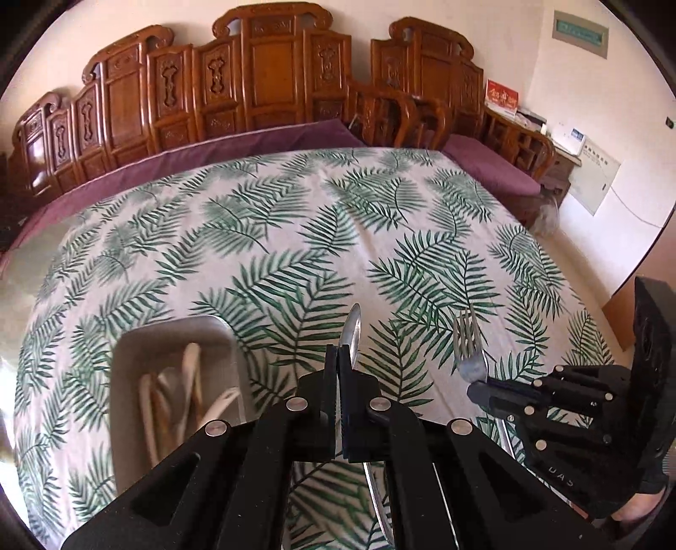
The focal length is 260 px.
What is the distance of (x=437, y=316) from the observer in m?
0.272

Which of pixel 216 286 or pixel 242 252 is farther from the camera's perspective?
pixel 242 252

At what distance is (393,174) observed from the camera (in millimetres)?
476

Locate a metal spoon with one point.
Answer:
(354, 334)

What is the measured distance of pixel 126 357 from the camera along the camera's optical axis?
171 millimetres

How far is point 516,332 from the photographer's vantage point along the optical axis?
0.264m

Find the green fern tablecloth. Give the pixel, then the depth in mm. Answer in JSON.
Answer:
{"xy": [296, 220], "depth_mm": 358}

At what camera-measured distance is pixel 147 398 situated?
0.179m

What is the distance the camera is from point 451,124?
2.018 feet

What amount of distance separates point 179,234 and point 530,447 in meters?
0.448

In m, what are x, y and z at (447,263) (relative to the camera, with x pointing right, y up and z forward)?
(0.147, 0.033, 0.325)

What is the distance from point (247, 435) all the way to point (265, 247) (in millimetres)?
277

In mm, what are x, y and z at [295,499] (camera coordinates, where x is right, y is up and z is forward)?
(-33, -166, 153)

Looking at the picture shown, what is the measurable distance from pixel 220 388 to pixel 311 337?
100 mm

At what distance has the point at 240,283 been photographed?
283mm

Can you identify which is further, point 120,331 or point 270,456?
point 120,331

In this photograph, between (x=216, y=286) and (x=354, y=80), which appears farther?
(x=354, y=80)

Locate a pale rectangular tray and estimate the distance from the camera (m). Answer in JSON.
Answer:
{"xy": [169, 338], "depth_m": 0.196}

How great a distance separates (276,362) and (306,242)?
0.537ft

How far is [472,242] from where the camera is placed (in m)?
0.362
